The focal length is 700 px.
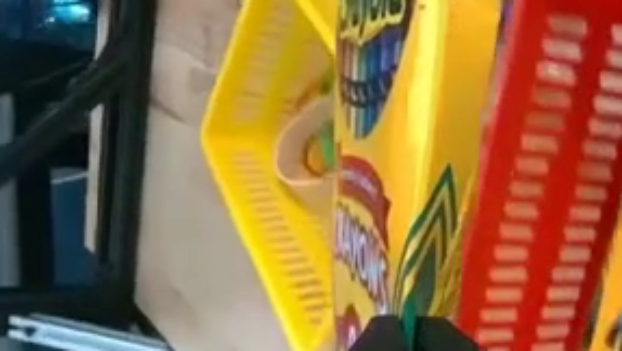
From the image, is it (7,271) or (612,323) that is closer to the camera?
(612,323)

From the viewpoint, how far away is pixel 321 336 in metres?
0.298

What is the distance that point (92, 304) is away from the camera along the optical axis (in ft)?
2.124

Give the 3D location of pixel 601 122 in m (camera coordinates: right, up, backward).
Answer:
(0.089, 0.016, -0.212)

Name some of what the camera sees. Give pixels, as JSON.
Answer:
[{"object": "yellow crayon box", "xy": [410, 92]}]

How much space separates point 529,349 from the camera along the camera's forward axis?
22.6 cm

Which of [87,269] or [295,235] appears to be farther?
[87,269]

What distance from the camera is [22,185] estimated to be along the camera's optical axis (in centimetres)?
87.1

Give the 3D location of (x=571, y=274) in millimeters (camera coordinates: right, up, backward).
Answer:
(85, -32, -223)

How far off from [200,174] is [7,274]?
453mm

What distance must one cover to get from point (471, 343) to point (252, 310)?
14.99 inches

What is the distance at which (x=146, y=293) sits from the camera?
63.5 centimetres

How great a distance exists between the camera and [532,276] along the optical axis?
0.220m

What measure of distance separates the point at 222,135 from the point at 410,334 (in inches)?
11.60

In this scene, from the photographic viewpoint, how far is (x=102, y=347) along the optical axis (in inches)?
23.57

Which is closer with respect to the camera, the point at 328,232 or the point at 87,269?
the point at 328,232

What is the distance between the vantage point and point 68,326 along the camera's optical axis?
2.005ft

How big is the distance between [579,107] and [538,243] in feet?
0.144
